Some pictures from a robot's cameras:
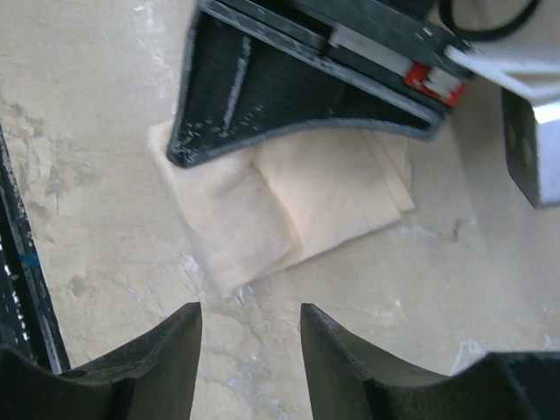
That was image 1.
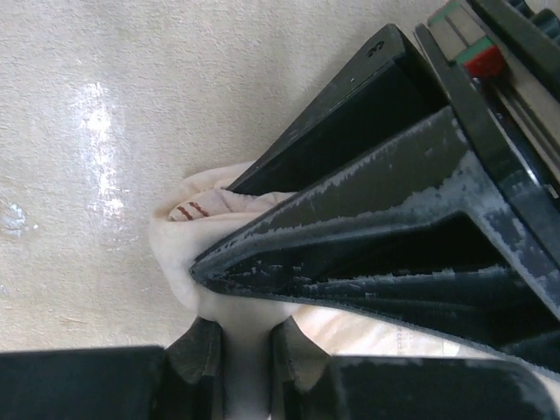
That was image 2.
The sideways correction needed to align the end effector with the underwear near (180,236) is 2 centimeters left.
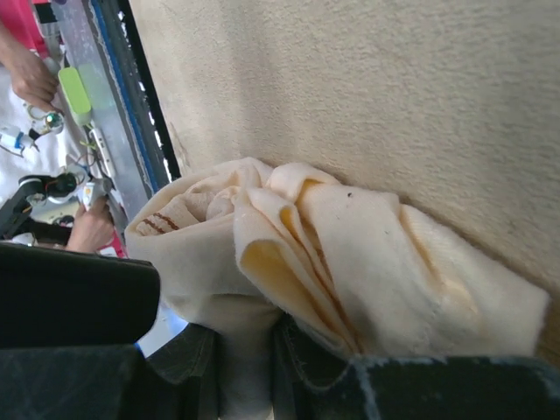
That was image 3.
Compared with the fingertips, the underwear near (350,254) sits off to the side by 2 centimeters right.
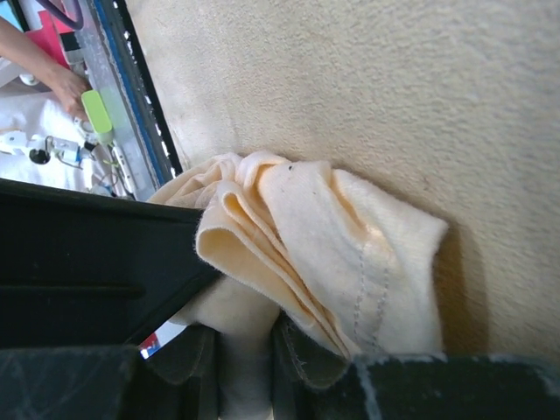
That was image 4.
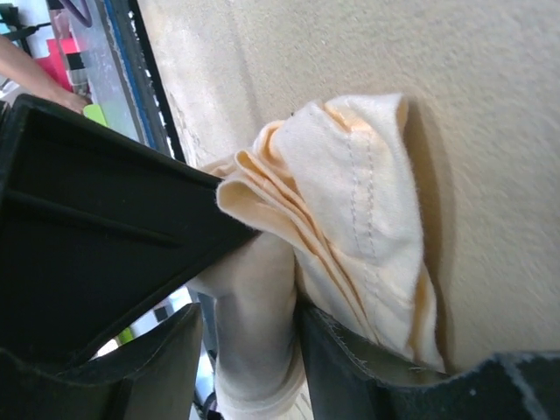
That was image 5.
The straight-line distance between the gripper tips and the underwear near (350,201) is 7 centimeters.
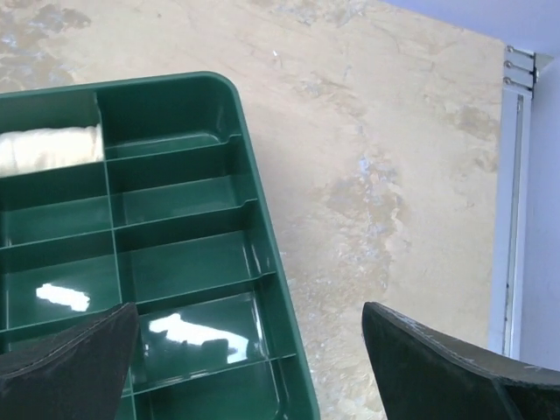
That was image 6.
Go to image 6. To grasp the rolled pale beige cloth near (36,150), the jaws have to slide left.
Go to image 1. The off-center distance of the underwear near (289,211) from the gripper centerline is 2 centimeters right.
